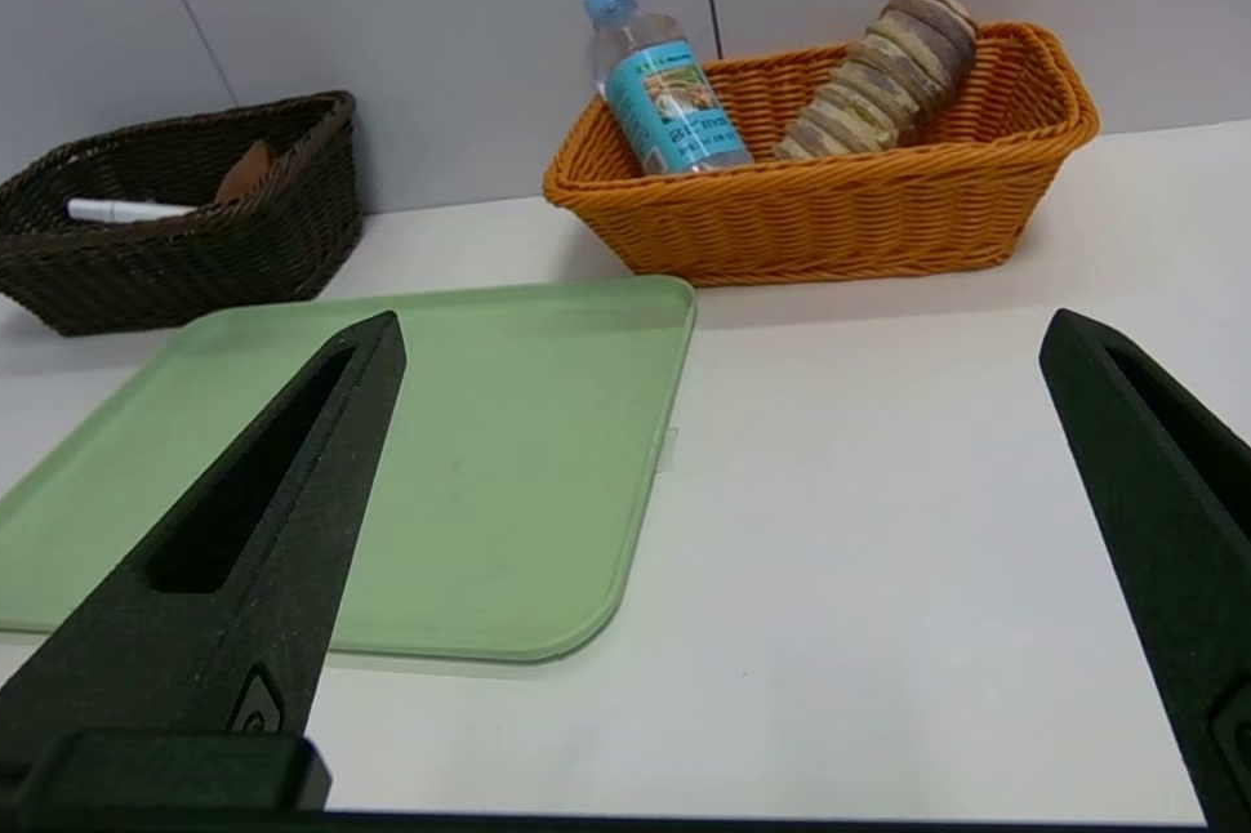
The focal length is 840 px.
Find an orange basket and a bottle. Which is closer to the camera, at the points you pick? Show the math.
Orange basket: pixel (918, 209), depth ≈ 43.4 cm
Bottle: pixel (655, 89), depth ≈ 51.7 cm
Comparison: 43.4 < 51.7
Closer: orange basket
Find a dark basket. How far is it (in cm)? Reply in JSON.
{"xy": [254, 250], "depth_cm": 56.0}
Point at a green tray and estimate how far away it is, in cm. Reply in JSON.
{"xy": [501, 528], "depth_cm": 38.6}
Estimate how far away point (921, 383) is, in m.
0.41
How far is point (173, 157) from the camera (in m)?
0.71
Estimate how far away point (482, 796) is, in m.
0.28
